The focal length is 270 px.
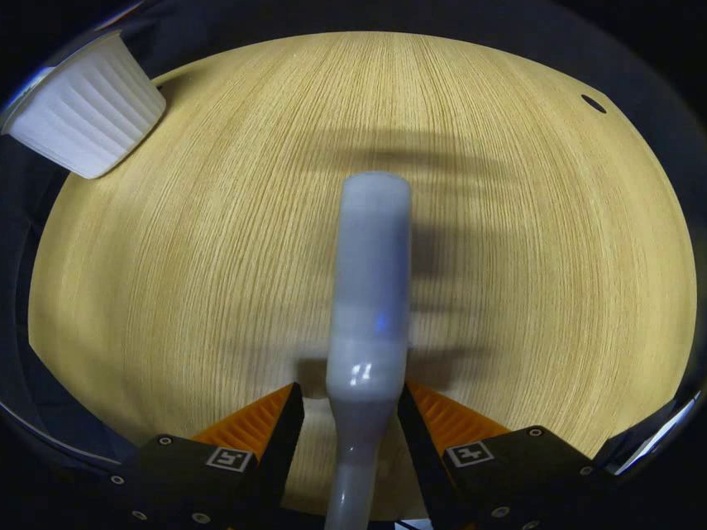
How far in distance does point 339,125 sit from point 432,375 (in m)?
0.200

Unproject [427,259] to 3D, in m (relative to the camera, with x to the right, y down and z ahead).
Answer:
(0.042, -0.004, 0.148)

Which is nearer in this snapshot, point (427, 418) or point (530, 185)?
point (427, 418)

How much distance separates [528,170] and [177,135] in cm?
31.2

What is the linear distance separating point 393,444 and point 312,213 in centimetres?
17.0

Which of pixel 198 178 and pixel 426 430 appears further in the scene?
pixel 198 178

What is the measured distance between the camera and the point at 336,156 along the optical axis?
0.165 metres

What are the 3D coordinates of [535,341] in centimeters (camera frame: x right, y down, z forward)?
(11.6, 5.4, 13.2)

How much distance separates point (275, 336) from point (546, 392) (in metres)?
0.185

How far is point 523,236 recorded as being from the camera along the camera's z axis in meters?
0.146

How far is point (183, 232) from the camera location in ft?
0.535

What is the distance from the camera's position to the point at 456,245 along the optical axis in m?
0.148

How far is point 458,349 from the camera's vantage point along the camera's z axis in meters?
0.136

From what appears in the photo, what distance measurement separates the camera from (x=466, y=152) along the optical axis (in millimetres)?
160

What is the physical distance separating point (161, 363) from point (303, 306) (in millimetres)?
126

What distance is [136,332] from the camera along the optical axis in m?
0.151

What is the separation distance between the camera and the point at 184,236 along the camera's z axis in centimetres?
16.2

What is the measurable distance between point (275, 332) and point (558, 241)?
0.650 ft

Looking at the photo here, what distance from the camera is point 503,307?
13.9cm

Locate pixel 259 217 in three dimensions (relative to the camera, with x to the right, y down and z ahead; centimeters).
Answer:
(-6.0, -3.5, 16.0)

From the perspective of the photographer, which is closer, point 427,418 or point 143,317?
point 427,418
